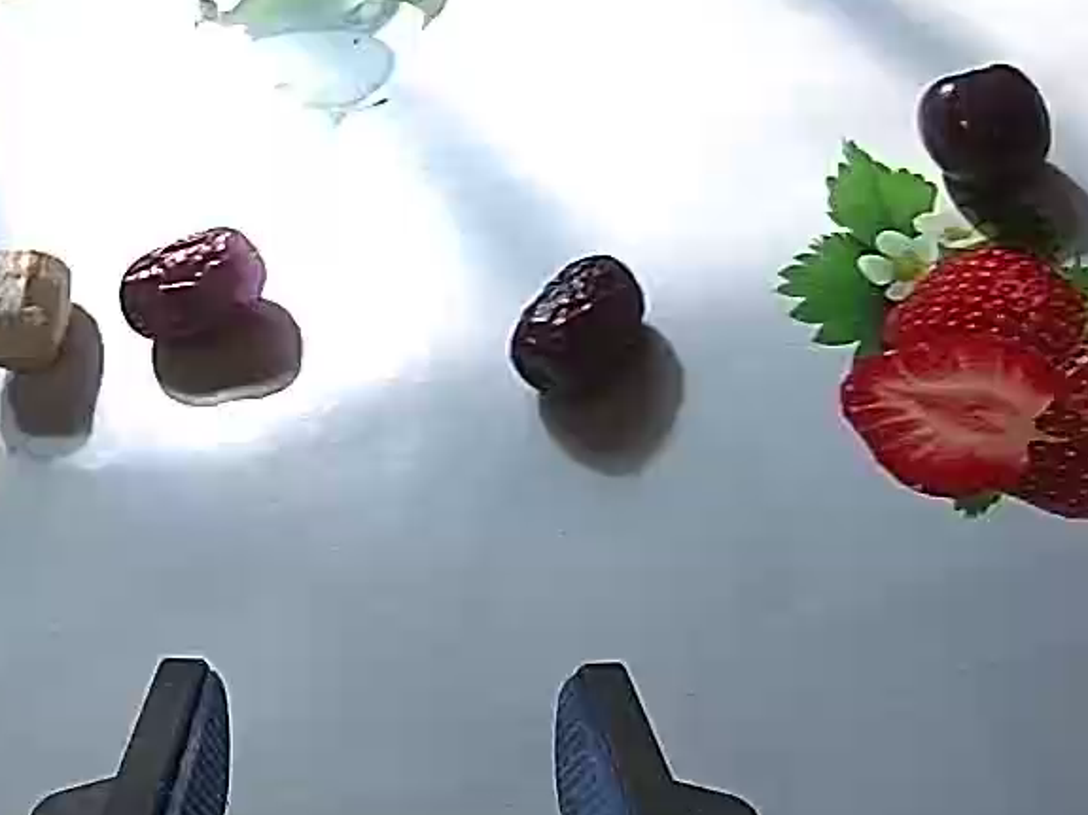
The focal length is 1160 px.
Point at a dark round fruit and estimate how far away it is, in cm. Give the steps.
Location: (583, 326)
Edges: (528, 382), (634, 276)
Size in the image = √((634 − 528)² + (382 − 276)²) = 150 px
True size ≈ 2.7 cm
Distance = focal length × true size ÷ size in the image = 1160 × 2.7 ÷ 150 = 20.9 cm
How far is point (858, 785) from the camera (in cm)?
15.3
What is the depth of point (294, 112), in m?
0.286
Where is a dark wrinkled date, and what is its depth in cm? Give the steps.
Location: (193, 284)
Edges: (124, 315), (260, 257)
Size in the image = √((260 − 124)² + (315 − 257)²) = 148 px
True size ≈ 3.1 cm
Distance = focal length × true size ÷ size in the image = 1160 × 3.1 ÷ 148 = 24.3 cm
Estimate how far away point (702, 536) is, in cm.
18.5
